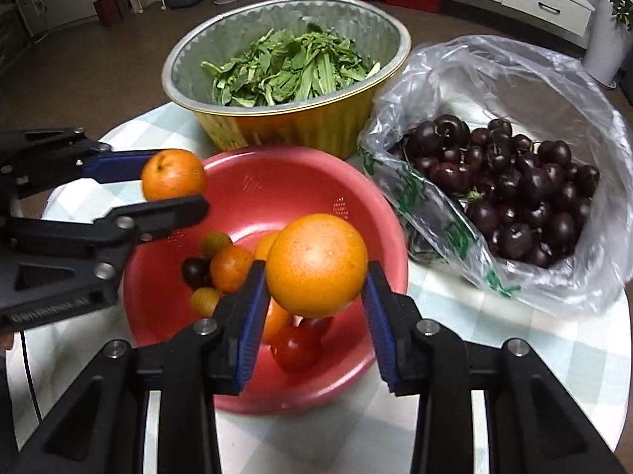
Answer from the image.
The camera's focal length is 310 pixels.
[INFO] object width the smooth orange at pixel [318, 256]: 35 mm
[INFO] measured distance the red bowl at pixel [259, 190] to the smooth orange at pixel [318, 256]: 167 mm
